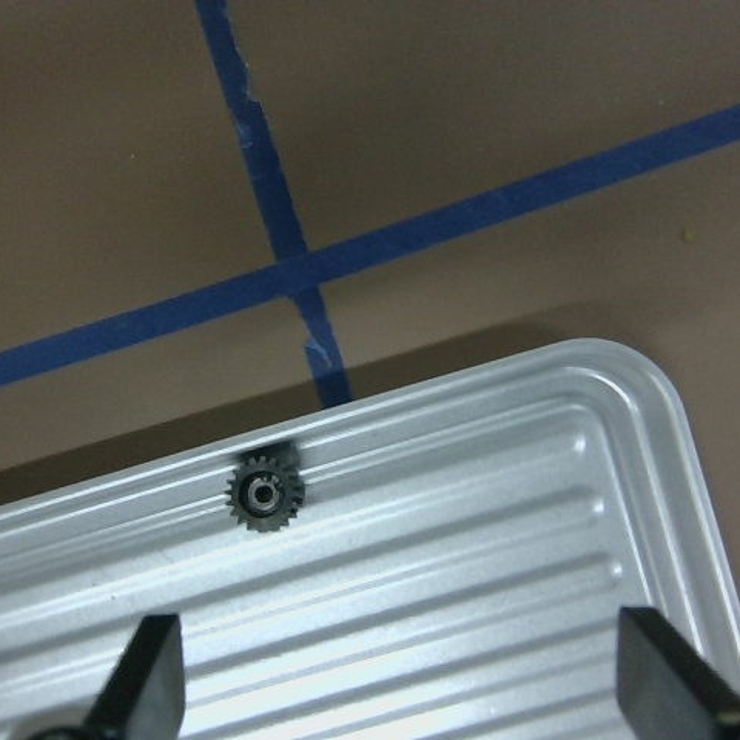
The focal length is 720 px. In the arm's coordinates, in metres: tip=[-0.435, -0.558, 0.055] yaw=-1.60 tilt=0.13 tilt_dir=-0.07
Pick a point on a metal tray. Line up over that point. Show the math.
Metal tray: pixel (501, 501)
Spot straight below the gripper: (381, 566)
Error right in the image ≈ 0.036 m
Error up in the image ≈ 0.019 m
Image right, in the arm's axes = (cos(yaw), sin(yaw)) = (cos(-1.60), sin(-1.60)) = (-0.029, -1.000)
Image up, in the arm's axes = (-sin(yaw), cos(yaw)) = (1.000, -0.029)
Move = error right × image right + error up × image up = 0.036 × (-0.029, -1.000) + 0.019 × (1.000, -0.029) = (0.018, -0.037) m
Target = tip + move = (-0.435, -0.558) + (0.018, -0.037) = (-0.417, -0.595) m
Length of the move = √(0.018² + (-0.037)²) = 0.041 m
Lined up before moving (within 0.02 m)? 0.041 ≥ 0.02, so no
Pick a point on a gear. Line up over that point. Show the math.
Gear: pixel (265, 492)
Spot straight below the gripper: (381, 566)
Error right in the image ≈ -0.034 m
Error up in the image ≈ 0.023 m
Image right, in the arm's axes = (cos(yaw), sin(yaw)) = (cos(-1.60), sin(-1.60)) = (-0.029, -1.000)
Image up, in the arm's axes = (-sin(yaw), cos(yaw)) = (1.000, -0.029)
Move = error right × image right + error up × image up = -0.034 × (-0.029, -1.000) + 0.023 × (1.000, -0.029) = (0.024, 0.033) m
Target = tip + move = (-0.435, -0.558) + (0.024, 0.033) = (-0.411, -0.525) m
Length of the move = √(0.024² + 0.033²) = 0.041 m
Lined up before moving (within 0.02 m)? 0.041 ≥ 0.02, so no
